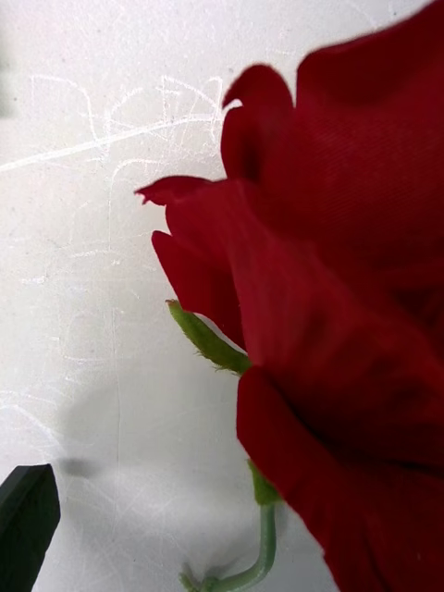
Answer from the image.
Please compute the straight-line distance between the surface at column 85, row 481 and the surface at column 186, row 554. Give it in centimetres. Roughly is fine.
about 4 cm
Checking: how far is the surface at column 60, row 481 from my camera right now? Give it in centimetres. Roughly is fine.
about 11 cm
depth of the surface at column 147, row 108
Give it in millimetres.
about 96 mm
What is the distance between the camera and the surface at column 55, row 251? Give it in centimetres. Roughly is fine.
about 10 cm
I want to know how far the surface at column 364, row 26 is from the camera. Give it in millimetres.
about 90 mm
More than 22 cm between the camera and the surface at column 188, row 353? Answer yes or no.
no
